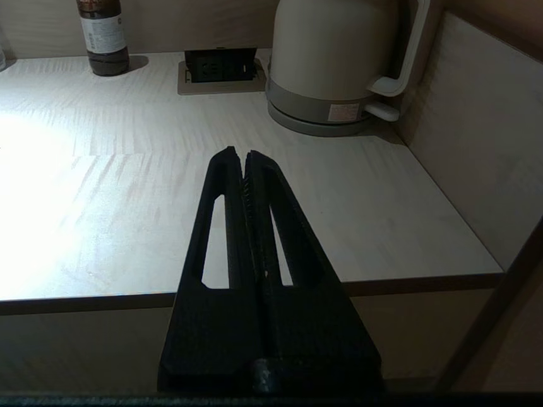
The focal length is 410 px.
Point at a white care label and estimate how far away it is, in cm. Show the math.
Pixel: (103, 35)
Opposite edges: (84, 37), (122, 31)
Size in the image = √((122 − 84)² + (37 − 31)²) = 38 px
Actual size ≈ 5.9 cm
Depth = focal length × actual size / size in the image = 410 × 5.9 / 38 = 63.7 cm
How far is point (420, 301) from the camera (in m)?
0.34
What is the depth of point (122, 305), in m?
0.33
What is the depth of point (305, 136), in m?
0.50
